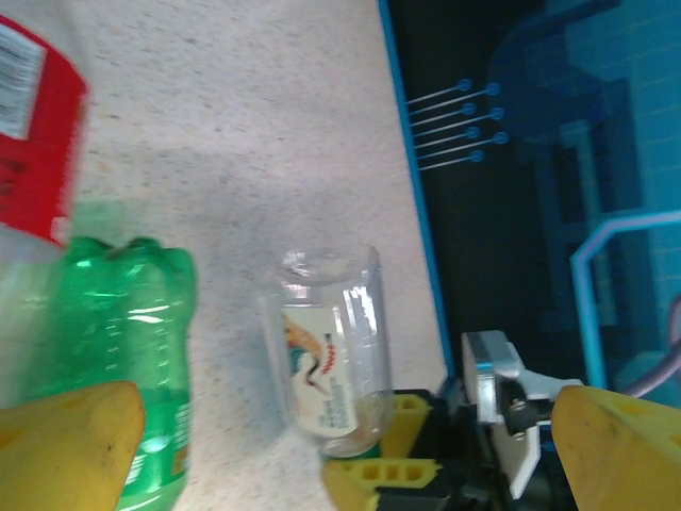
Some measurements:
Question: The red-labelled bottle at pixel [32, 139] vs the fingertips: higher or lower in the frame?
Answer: higher

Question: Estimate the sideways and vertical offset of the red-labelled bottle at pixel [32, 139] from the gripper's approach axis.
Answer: left by 9.8 centimetres, then up by 4.7 centimetres

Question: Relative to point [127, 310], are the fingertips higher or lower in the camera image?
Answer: lower

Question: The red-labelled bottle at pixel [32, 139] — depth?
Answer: 12.7 centimetres

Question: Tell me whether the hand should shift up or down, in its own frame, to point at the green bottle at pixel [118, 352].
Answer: down

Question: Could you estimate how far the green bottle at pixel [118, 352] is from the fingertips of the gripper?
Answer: 11.0 centimetres

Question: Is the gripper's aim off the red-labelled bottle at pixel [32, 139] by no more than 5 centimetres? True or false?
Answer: false

